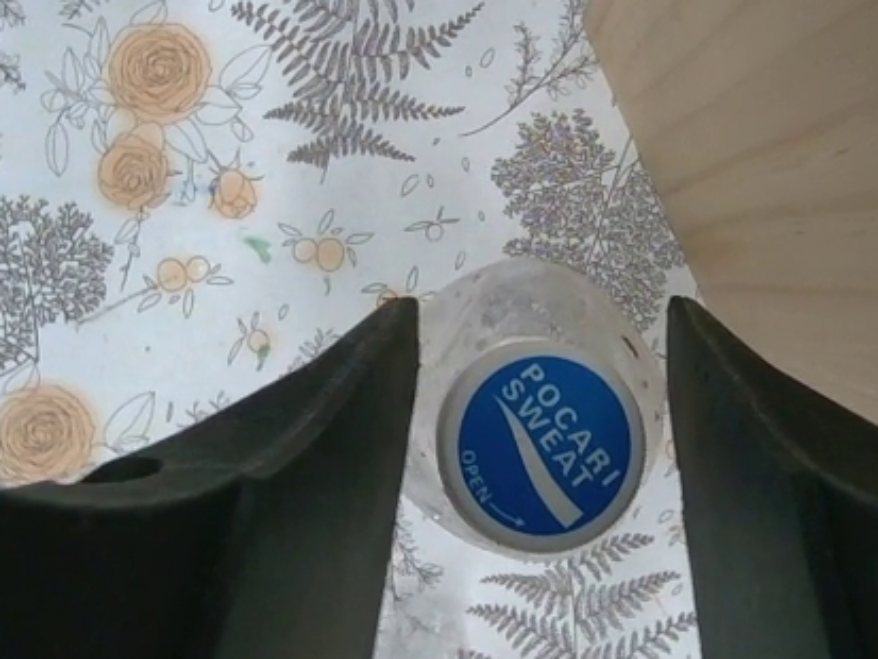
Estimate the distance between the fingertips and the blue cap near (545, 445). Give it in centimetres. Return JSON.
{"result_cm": 3.6}

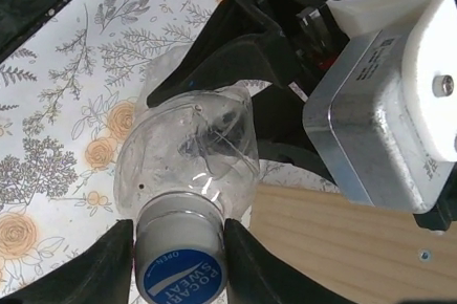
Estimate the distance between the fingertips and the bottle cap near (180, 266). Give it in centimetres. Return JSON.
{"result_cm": 2.4}

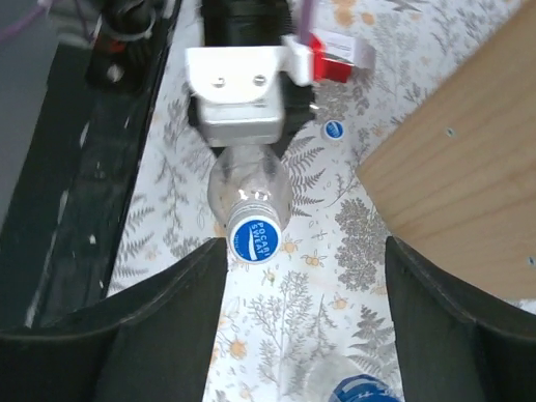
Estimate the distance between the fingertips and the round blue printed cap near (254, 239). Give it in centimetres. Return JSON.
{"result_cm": 8.1}

